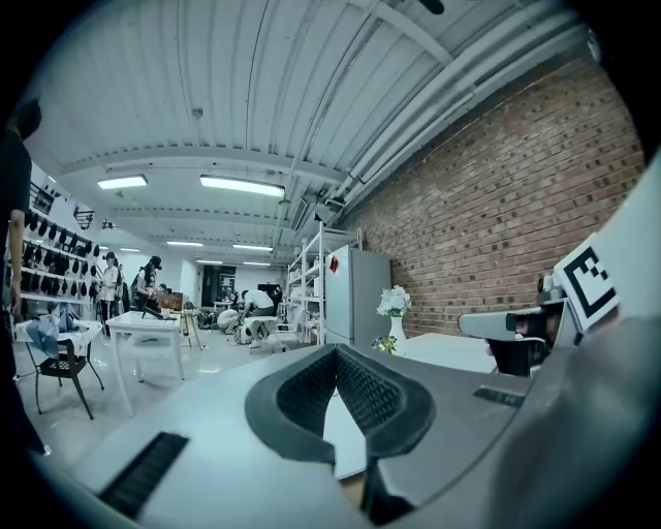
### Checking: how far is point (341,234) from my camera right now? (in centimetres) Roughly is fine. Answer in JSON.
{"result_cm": 207}

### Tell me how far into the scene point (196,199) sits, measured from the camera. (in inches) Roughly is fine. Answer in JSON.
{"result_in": 97}

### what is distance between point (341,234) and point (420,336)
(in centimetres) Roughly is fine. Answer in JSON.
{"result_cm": 152}

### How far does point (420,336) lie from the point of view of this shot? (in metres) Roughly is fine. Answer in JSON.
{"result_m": 1.01}

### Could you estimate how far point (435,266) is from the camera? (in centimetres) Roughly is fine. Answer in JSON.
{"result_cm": 120}

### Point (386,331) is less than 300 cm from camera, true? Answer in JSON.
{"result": true}

